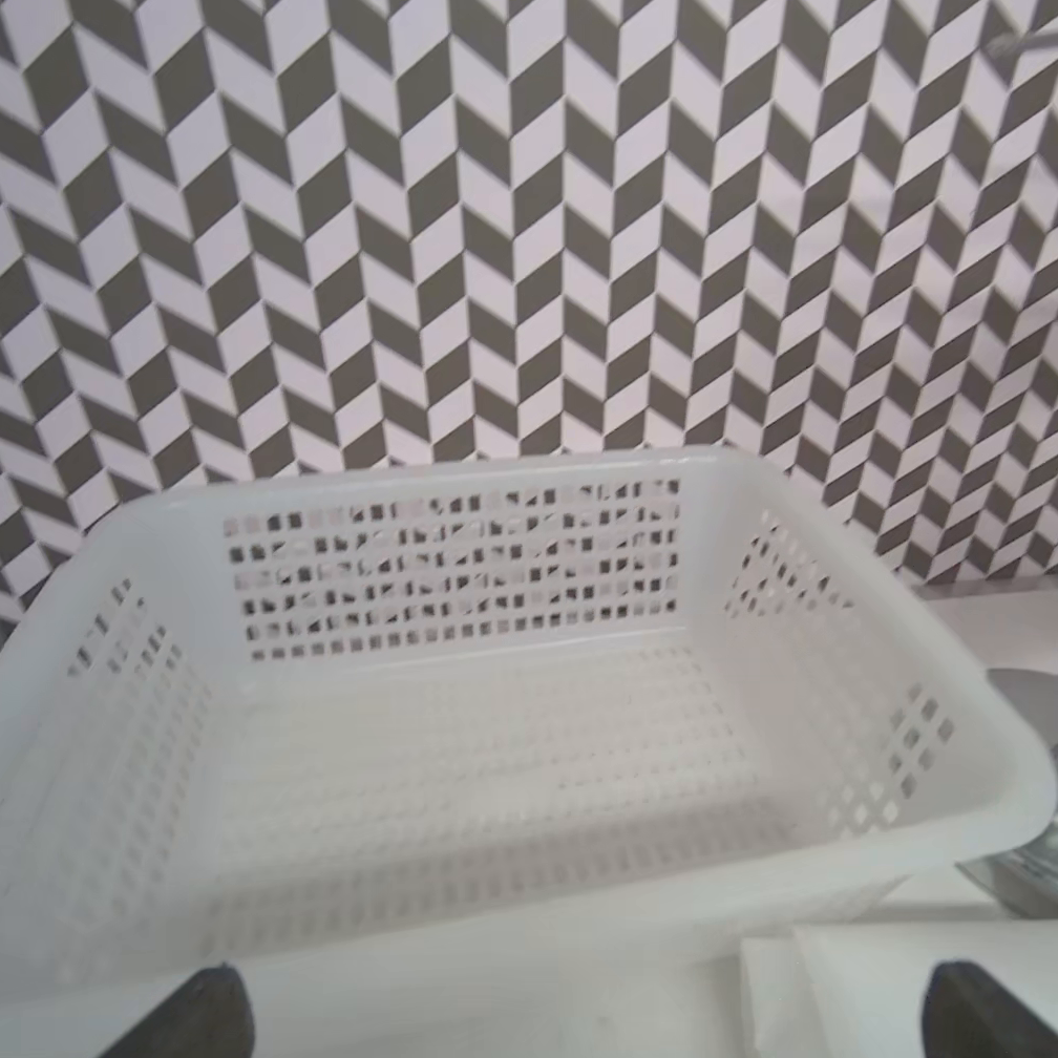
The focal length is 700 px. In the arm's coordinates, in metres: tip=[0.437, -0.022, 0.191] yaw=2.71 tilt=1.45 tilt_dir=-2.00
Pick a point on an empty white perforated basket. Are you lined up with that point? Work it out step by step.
Empty white perforated basket: at (455, 586)
Where the gripper would land if lowered vertically: below the picture
Offset right in the picture ~ -0.038 m
Offset up in the picture ~ 0.280 m
Picture right, in the arm's axes = (cos(yaw), sin(yaw)) = (cos(2.71), sin(2.71)) = (-0.908, 0.418)
Picture up, in the arm's axes = (-sin(yaw), cos(yaw)) = (-0.418, -0.908)
Move = offset right * picture right + offset up * picture up = -0.038 * (-0.908, 0.418) + 0.280 * (-0.418, -0.908) = (-0.083, -0.270) m
New position = tip + move = (0.437, -0.022) + (-0.083, -0.270) = (0.354, -0.292) m
Length of the move = sqrt((-0.083)**2 + (-0.270)**2) = 0.282 m
Lined up (within 0.02 m)? 0.282 >= 0.02, so no
